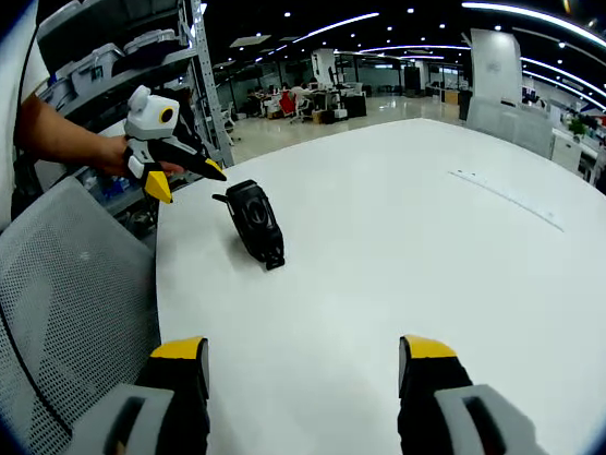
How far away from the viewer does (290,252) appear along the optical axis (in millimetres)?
293

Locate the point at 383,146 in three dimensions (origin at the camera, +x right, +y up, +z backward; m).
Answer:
(0.226, 0.229, -0.598)

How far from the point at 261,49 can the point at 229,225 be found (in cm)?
649.9

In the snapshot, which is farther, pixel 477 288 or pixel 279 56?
pixel 279 56

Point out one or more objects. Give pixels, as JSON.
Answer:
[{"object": "mesh chair", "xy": [56, 290]}]

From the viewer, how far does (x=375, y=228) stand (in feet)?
1.008

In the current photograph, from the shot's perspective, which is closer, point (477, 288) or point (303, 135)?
point (477, 288)

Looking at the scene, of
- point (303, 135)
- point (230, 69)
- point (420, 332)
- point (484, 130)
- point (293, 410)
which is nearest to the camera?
point (293, 410)

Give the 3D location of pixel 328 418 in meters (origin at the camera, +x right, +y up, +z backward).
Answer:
(0.019, -0.143, -0.129)

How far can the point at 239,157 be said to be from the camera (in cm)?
306.4

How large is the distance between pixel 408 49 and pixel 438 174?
7002 millimetres

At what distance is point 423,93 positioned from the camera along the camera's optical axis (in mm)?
4927

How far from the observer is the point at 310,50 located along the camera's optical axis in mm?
4900

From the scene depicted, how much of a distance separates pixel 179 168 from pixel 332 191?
27.2cm

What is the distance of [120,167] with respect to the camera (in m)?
0.278

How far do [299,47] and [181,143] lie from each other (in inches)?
256.26

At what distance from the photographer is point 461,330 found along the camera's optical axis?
0.162m

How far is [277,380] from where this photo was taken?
16.1 cm
